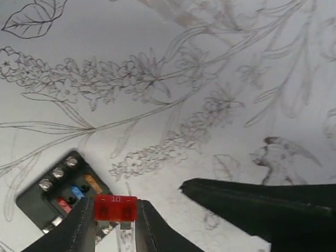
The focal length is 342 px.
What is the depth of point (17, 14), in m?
0.272
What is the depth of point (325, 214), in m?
0.159
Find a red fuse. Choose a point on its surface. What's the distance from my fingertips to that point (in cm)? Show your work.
Where the fingertips would meet: at (105, 205), depth ≈ 15.0 cm
Red fuse: at (113, 208), depth ≈ 14.7 cm
Forward = object depth − fingertip depth = 14.7 − 15.0 = -0.3 cm
Right of the fingertips ≈ 0.4 cm
Down from the fingertips ≈ 0.1 cm
Total distance = √(forward² + right² + down²) = √((-0.3)² + 0.4² + 0.1²) = 0.5 cm
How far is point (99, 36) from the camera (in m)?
0.301
